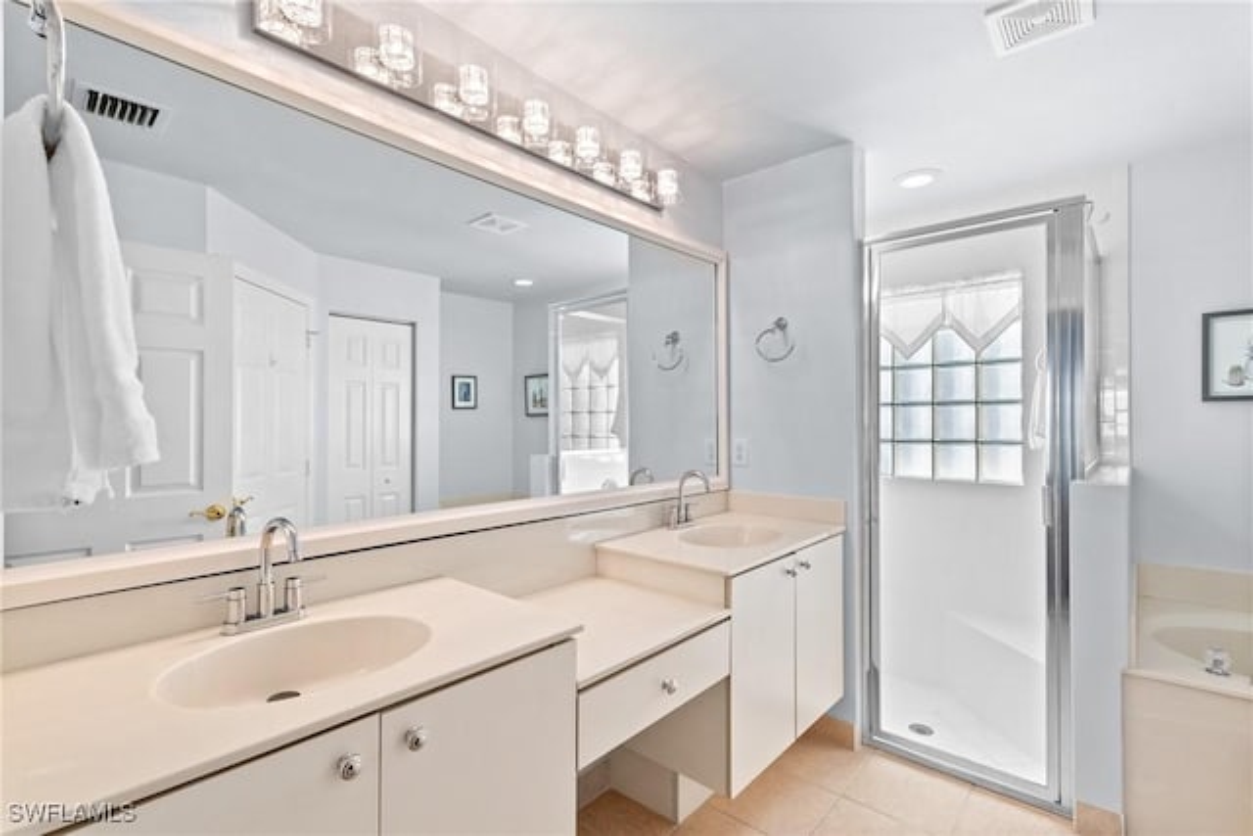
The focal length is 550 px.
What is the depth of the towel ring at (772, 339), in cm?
236.9
